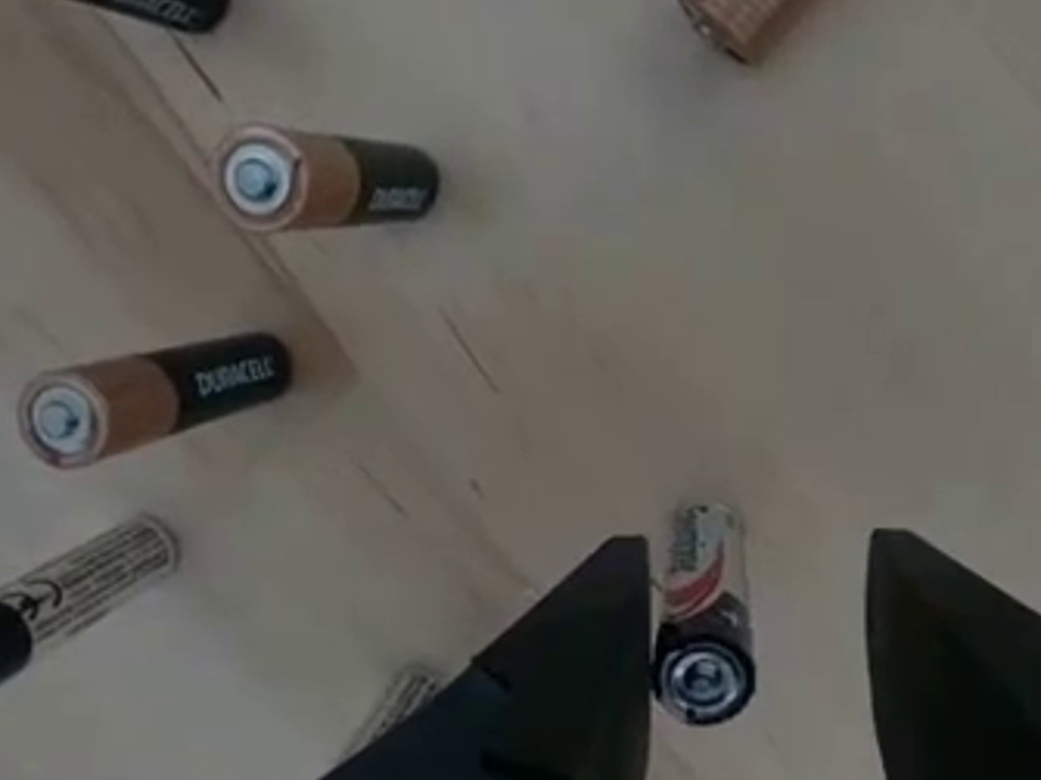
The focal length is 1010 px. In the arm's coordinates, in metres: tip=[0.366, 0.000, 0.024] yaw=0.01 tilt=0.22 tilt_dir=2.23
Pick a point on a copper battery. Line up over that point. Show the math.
Copper battery: pixel (113, 405)
Spot straight below the gripper: (738, 571)
Gap right in the picture ≈ -0.063 m
Gap up in the picture ≈ 0.019 m
Picture right, in the arm's axes = (cos(yaw), sin(yaw)) = (cos(0.01), sin(0.01)) = (1.000, 0.010)
Picture up, in the arm's axes = (-sin(yaw), cos(yaw)) = (-0.010, 1.000)
Move = gap right × picture right + gap up × picture up = -0.063 × (1.000, 0.010) + 0.019 × (-0.010, 1.000) = (-0.063, 0.018) m
Target = tip + move = (0.366, 0.000) + (-0.063, 0.018) = (0.303, 0.018) m
Distance to move = √((-0.063)² + 0.018²) = 0.066 m
Lined up already (within 0.02 m)? 0.066 ≥ 0.02, so no
